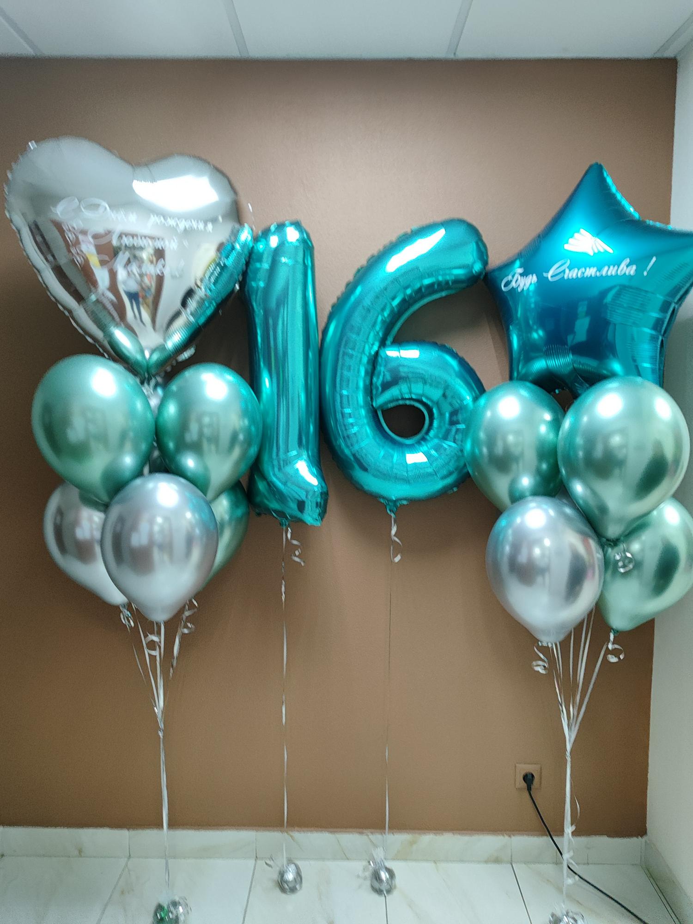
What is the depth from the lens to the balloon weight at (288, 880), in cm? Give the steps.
Edge pixels: (289, 861), (289, 894)
True size across the line of sight ≈ 9.7 cm
Size in the image = 894 - 861 = 33 px
Focal length ≈ 640 px
Distance = focal length × true size / size in the image = 640 × 9.7 / 33 = 188.1 cm
